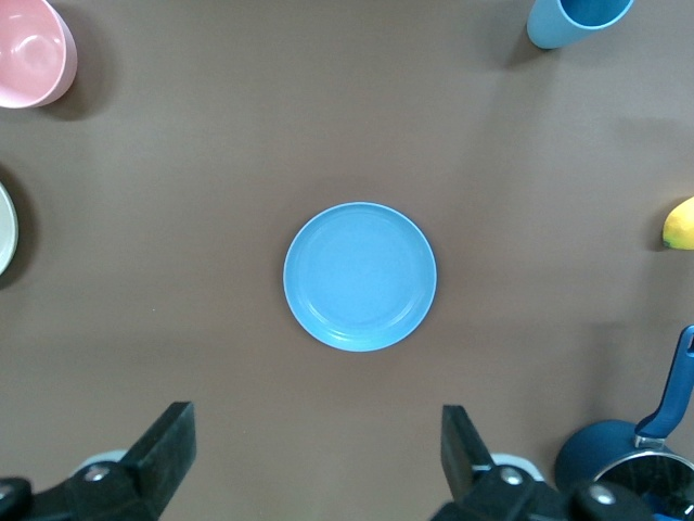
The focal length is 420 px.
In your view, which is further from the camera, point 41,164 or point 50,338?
point 50,338

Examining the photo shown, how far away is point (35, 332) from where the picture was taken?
0.587 meters

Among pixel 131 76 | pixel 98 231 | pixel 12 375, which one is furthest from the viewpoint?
pixel 12 375

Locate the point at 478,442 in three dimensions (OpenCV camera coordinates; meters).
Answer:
(0.038, 0.052, 0.122)

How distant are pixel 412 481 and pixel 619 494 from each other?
0.595 m

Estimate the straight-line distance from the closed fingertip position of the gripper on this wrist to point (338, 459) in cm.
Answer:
50.8

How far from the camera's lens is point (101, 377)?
23.53 inches

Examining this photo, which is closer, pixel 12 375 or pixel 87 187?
pixel 87 187

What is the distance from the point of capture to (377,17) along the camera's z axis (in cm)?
50.8

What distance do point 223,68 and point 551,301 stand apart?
0.525 meters

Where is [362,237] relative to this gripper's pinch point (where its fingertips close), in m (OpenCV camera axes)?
(0.028, -0.092, 0.386)

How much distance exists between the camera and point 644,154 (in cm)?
53.2

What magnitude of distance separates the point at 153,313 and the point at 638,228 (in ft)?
2.177

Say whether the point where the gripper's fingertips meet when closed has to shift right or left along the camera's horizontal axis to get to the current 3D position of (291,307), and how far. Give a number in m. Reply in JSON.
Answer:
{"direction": "left", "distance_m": 0.066}

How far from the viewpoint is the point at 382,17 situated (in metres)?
0.508

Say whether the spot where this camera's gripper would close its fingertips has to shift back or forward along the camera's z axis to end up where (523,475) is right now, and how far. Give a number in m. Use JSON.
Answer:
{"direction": "back", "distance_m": 0.062}

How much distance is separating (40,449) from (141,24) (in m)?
0.618

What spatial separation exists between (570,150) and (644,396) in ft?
1.202

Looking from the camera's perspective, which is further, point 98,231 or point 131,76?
point 98,231

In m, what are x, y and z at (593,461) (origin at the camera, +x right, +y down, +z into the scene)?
(0.317, 0.259, 0.540)

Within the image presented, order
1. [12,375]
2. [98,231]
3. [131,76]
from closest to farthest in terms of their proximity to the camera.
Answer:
[131,76] < [98,231] < [12,375]

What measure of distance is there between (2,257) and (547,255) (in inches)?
28.24

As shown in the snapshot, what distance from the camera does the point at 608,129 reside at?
52.7cm

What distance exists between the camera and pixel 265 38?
514mm

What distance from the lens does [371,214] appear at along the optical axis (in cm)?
54.3

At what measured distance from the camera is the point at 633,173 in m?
0.536

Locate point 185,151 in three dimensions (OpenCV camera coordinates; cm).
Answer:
(-21.2, -14.3, 54.0)
